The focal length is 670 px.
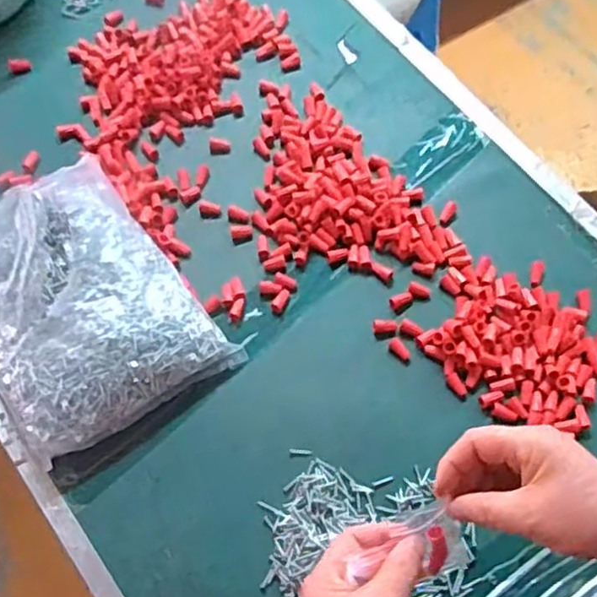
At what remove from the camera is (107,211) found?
0.669 meters

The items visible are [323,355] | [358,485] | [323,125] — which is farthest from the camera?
[323,125]

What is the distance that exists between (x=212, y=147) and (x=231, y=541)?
1.381 feet

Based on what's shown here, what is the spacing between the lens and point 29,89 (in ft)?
2.630

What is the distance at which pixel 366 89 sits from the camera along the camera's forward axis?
790mm

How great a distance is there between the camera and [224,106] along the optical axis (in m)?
0.773

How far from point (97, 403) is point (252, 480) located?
0.152m

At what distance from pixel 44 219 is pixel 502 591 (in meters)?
0.525

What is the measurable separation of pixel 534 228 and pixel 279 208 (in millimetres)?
260

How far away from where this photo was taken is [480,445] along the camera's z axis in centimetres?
40.8

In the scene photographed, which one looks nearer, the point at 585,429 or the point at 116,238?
the point at 585,429

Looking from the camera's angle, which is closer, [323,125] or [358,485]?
[358,485]

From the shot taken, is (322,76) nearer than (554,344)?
No

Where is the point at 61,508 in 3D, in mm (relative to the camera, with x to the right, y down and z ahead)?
(-212, 190, 580)

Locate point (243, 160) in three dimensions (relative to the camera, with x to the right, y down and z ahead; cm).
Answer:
(-5.8, -14.0, 74.9)

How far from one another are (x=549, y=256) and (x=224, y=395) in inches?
13.89

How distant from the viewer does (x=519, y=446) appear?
0.393 meters

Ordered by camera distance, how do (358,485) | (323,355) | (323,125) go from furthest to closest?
1. (323,125)
2. (323,355)
3. (358,485)

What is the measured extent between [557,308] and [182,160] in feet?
1.374

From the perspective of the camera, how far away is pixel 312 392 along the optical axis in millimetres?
626

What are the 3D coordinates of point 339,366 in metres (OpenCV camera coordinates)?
(0.039, 0.068, 0.638)

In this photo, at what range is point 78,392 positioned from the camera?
582mm

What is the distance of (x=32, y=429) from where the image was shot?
1.908 feet
